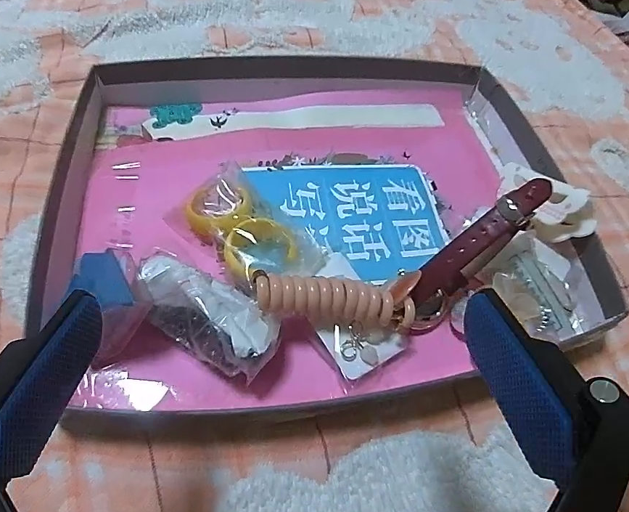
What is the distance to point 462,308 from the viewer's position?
0.228 meters

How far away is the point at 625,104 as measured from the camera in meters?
0.398

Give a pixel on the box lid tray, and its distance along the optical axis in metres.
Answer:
(281, 414), 0.175 metres

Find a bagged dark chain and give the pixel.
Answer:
(202, 322)

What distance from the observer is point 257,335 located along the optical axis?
187mm

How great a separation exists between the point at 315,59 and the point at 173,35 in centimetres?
15.0

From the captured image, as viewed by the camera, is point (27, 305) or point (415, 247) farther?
point (415, 247)

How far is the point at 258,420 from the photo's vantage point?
19.6 centimetres

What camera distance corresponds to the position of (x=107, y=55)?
1.061 feet

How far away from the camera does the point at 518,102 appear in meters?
0.365

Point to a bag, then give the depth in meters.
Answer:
(241,224), 0.230 meters

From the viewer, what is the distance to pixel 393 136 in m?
0.312

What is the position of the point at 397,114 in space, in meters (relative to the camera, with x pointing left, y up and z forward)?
(-0.064, 0.106, 0.324)

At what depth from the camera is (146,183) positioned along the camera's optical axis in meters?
0.256

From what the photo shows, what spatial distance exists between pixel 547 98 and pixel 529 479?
344 mm

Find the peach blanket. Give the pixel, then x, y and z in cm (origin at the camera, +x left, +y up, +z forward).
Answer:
(209,496), at (4.4, -11.0, 17.6)

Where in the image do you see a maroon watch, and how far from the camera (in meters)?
(477, 245), 0.206 meters

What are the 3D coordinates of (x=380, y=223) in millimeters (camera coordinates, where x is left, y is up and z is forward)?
(-39, 19, 264)

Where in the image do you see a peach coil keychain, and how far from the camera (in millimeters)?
(325, 293), 198 millimeters

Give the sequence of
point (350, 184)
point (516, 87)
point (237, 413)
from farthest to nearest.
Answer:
point (516, 87), point (350, 184), point (237, 413)

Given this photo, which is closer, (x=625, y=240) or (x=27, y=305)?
(x=27, y=305)

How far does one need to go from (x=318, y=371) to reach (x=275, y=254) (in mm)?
62
